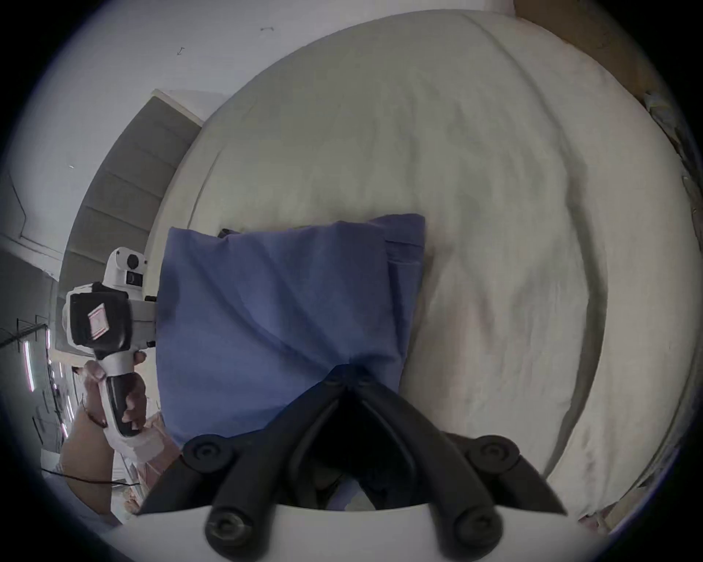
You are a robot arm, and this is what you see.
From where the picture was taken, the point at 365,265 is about 0.10 metres away.
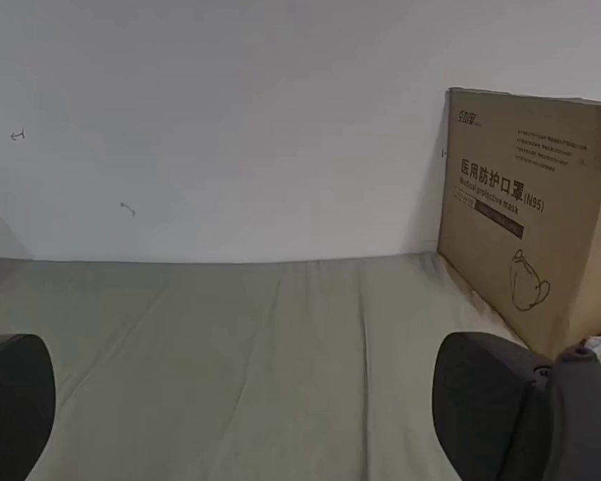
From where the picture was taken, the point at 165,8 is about 0.87 metres away.
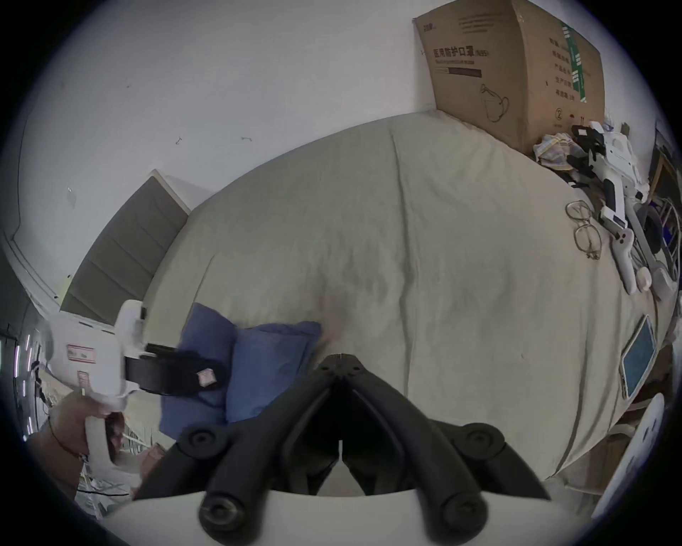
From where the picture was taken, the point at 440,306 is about 0.22 metres away.
